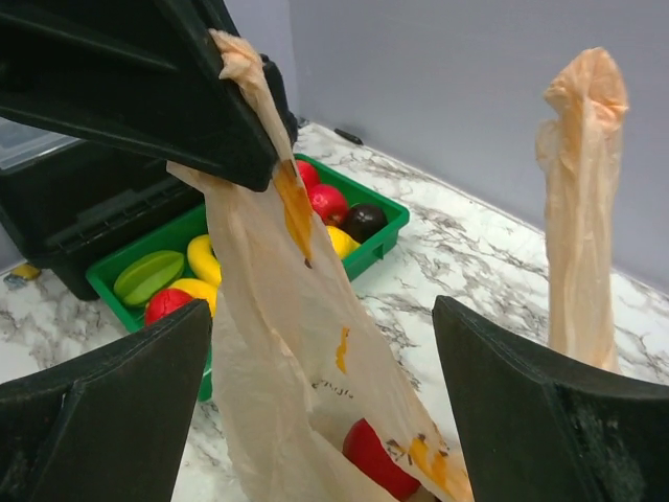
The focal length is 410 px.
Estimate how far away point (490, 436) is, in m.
0.097
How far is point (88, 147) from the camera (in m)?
0.465
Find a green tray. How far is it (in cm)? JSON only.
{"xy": [172, 235], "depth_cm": 58.3}
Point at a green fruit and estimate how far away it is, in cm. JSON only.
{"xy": [152, 272], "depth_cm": 53.9}
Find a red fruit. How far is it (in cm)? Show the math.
Location: (328, 203)
Endpoints: (315, 186), (342, 220)
Size in the image = sqrt((342 - 315)^2 + (220 - 186)^2) = 43 px
True size: about 6.2 cm
Depth = focal length * true size / size in the image = 410 * 6.2 / 43 = 59.1 cm
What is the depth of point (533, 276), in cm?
56.2
